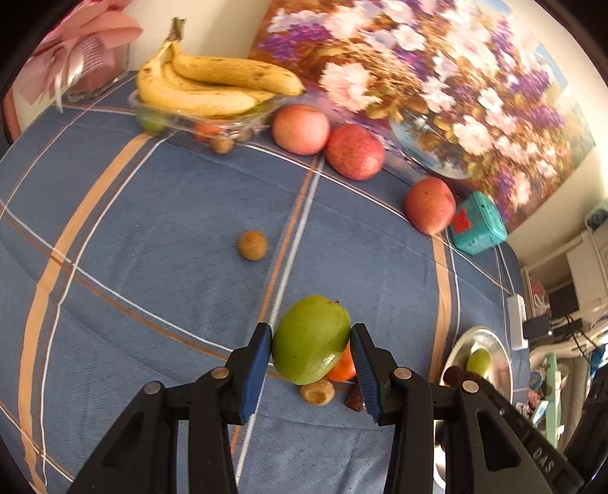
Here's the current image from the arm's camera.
Query: Check if the small brown longan located at (317, 391) is closer to camera than the green mango located at (310, 338). Return a boolean.
Result: false
Query: What is the depth value of the spot at pixel (264, 154)? No need to be exact. Tell me briefly.
Result: Depth: 25 cm.
Query: Checking: how far is the spot at pixel (145, 181) from my camera right now? No need to be exact. Tell me briefly.
Result: Estimated at 19 cm.
Query: How far do you reckon the lone longan located at (252, 245) is from the green mango located at (310, 338)? No need to be exact. Tell me briefly.
Result: About 11 cm, straight-line.
Query: Guess how far the teal box located at (479, 224) is from the lens. No need to be exact. Tell me briefly.
Result: The teal box located at (479, 224) sits about 28 cm away.
